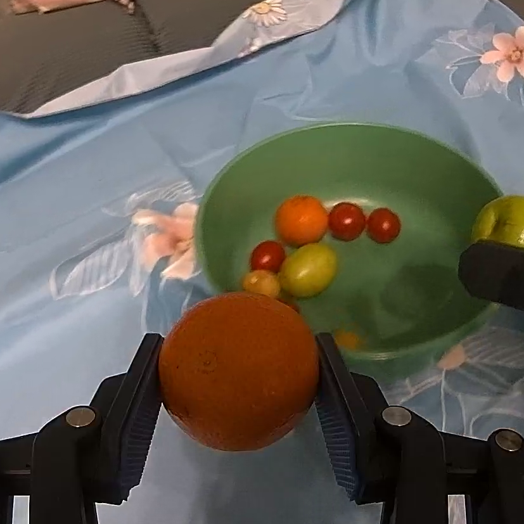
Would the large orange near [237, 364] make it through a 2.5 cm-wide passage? No
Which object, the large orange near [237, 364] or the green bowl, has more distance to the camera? The green bowl
